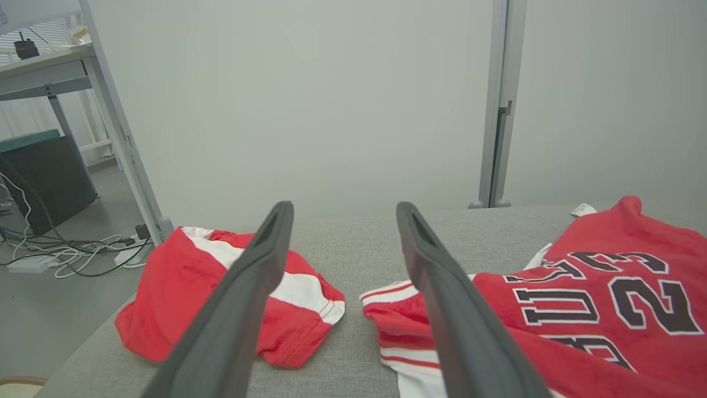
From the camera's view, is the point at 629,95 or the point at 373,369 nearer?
the point at 373,369

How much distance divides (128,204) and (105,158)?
1379 millimetres

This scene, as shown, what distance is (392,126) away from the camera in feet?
2.252

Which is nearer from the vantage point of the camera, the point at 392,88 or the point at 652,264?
the point at 652,264

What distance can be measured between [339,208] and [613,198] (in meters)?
0.751

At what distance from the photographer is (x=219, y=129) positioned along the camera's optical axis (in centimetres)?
72.4

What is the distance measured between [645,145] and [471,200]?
446mm

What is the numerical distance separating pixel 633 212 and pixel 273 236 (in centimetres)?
47.0

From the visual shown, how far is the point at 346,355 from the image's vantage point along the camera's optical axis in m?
0.228

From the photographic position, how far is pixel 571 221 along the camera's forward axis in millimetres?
384

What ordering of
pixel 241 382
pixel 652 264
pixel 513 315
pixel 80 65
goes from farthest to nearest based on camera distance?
pixel 80 65, pixel 652 264, pixel 513 315, pixel 241 382

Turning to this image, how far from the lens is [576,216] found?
0.396 meters

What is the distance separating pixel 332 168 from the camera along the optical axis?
743mm

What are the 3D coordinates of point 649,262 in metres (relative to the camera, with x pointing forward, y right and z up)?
(0.229, 0.267, -0.064)

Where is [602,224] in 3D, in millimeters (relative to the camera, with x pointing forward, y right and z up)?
(343, 327, -43)

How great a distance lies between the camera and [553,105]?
634mm

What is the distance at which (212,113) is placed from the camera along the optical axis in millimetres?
708
